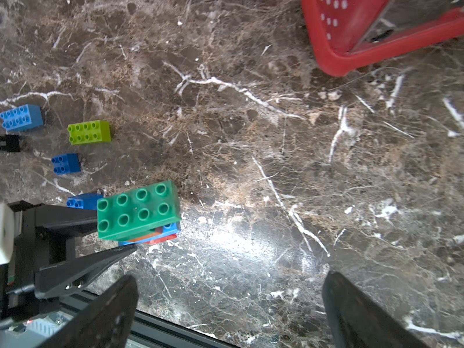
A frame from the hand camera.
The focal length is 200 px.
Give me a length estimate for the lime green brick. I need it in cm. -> 7.0
